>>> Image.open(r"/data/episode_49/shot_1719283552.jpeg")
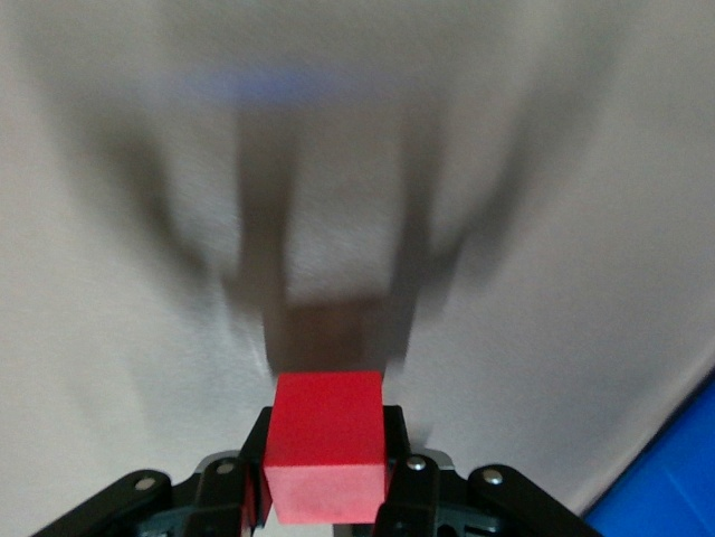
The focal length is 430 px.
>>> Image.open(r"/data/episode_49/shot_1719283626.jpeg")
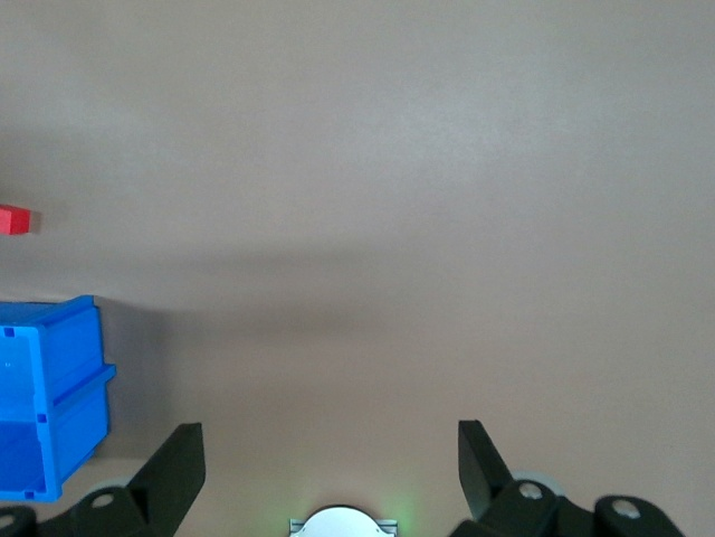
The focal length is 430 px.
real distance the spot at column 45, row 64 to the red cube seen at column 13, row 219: 9 inches
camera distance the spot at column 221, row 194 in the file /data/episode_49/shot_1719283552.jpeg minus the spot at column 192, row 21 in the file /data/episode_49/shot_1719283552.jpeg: 1 inch
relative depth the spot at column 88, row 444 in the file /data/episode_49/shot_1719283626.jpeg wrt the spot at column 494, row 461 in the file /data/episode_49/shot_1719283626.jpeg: 21 inches
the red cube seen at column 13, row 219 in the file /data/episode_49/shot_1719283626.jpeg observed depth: 25 inches
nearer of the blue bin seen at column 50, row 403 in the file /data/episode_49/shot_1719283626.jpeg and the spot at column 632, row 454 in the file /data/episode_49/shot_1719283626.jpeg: the blue bin seen at column 50, row 403 in the file /data/episode_49/shot_1719283626.jpeg
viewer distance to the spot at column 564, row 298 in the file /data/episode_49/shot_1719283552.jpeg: 7 inches
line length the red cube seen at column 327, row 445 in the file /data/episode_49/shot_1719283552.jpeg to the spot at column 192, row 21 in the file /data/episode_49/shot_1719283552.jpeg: 5 inches
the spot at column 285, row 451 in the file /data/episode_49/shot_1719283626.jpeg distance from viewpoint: 29 inches
